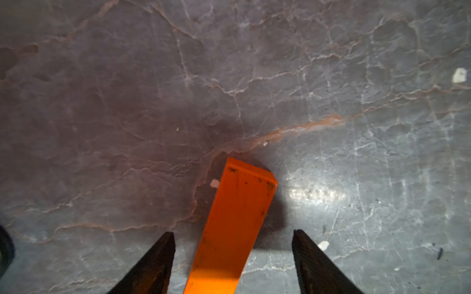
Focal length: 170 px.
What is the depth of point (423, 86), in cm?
8.9
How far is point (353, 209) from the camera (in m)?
0.103
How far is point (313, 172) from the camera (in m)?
0.099
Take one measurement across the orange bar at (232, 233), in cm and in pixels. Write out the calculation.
Actual span ≈ 2.9 cm
Edge pixels: (205, 225), (254, 241)
Span in the image = sqrt((254 - 205)^2 + (241 - 225)^2) = 52 px
